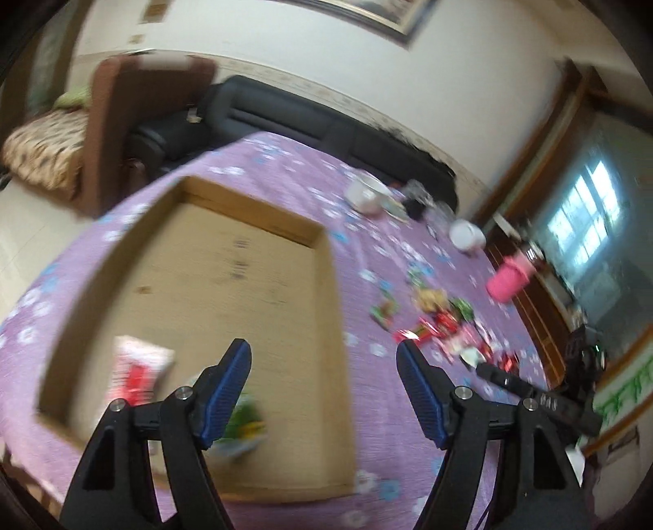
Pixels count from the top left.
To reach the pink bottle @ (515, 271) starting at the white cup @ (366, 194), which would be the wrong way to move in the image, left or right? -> left
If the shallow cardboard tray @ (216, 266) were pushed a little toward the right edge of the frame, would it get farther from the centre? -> no
